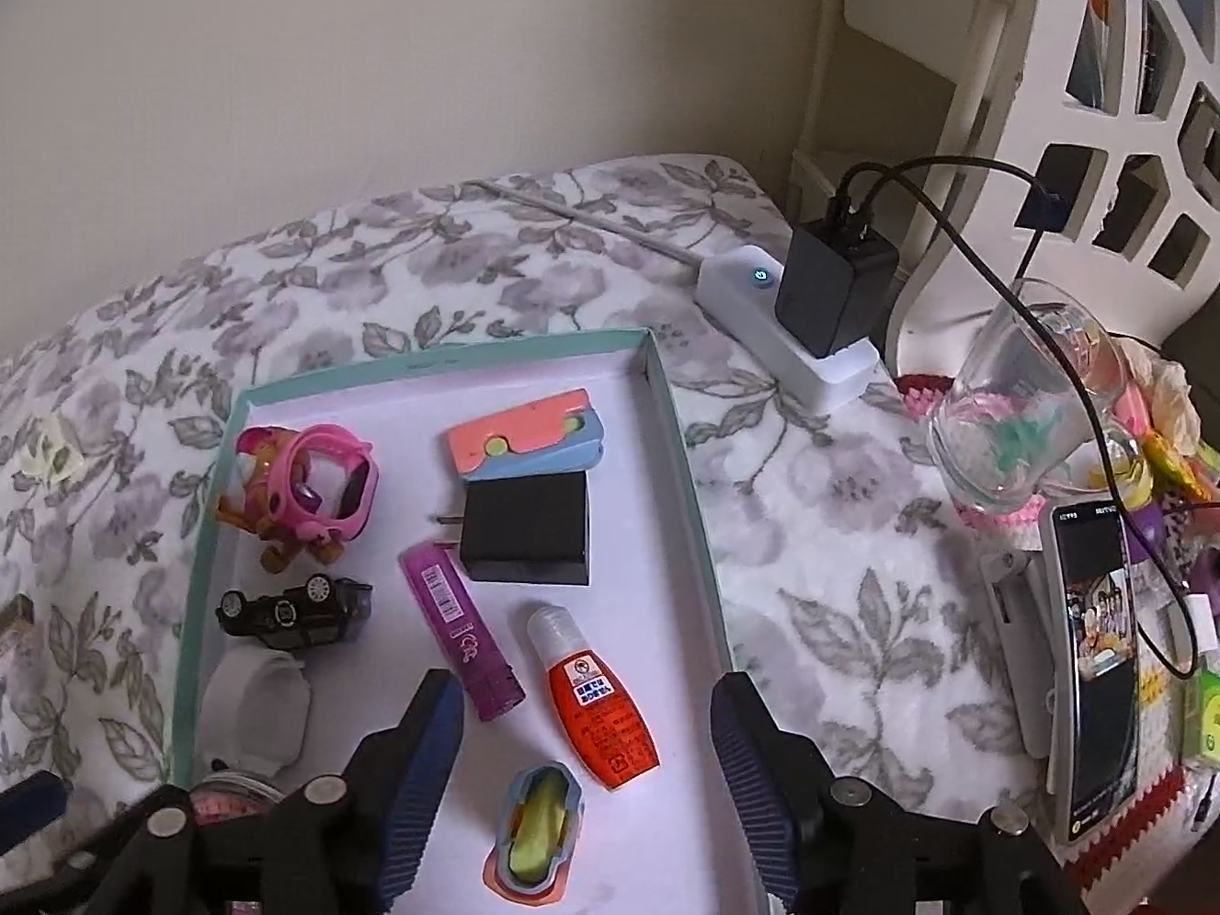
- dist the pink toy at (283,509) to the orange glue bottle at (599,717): 14.8 cm.
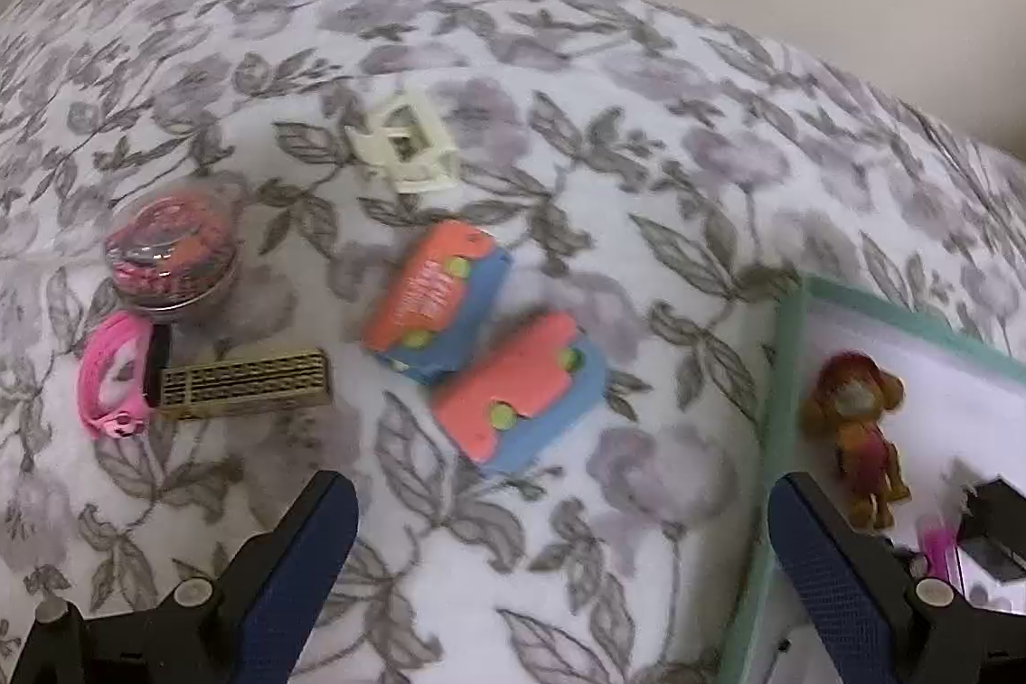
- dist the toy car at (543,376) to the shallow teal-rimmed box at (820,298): 14.5 cm.
